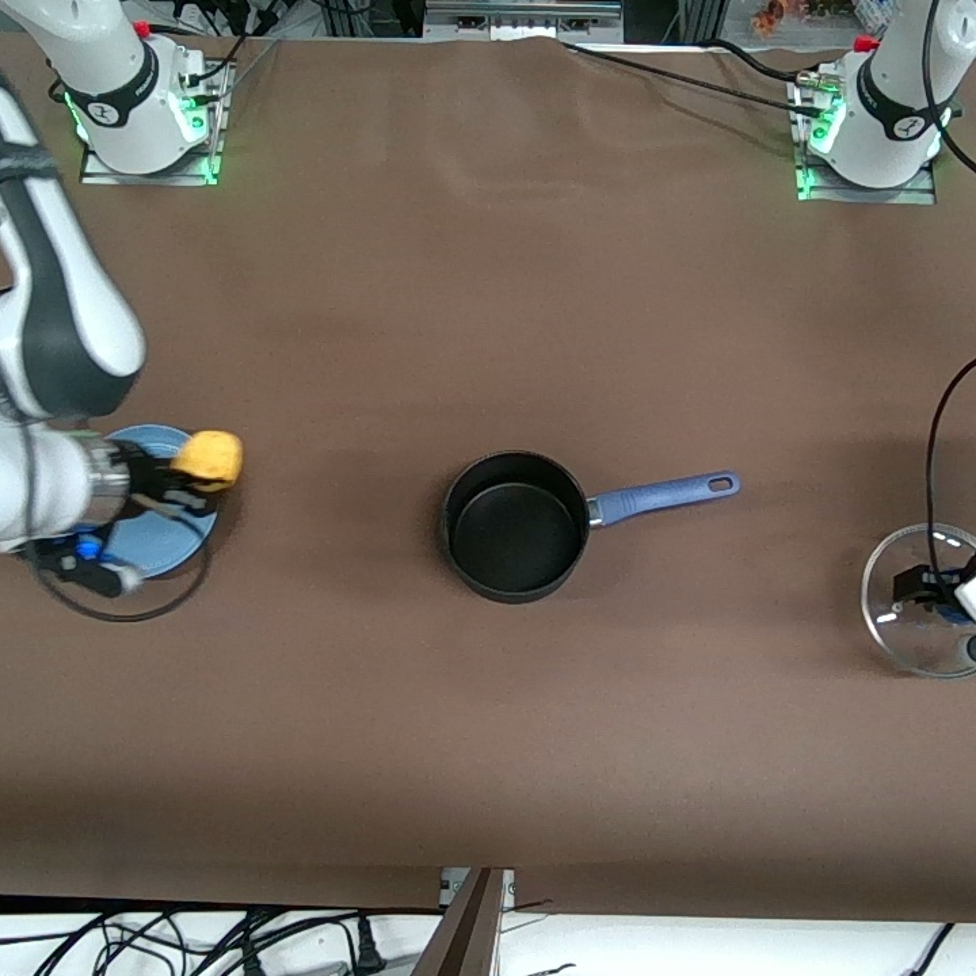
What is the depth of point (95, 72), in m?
1.098
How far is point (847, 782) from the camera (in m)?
0.996
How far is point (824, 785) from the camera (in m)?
0.995
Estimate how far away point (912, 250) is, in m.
1.217
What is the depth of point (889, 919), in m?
0.952
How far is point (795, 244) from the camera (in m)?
1.217
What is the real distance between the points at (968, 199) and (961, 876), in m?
0.889
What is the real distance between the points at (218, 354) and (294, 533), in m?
0.273
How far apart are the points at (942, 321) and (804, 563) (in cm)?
39.8
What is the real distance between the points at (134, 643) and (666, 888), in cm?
66.8
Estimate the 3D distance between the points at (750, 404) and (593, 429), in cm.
20.7
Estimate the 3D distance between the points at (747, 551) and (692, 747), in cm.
24.6
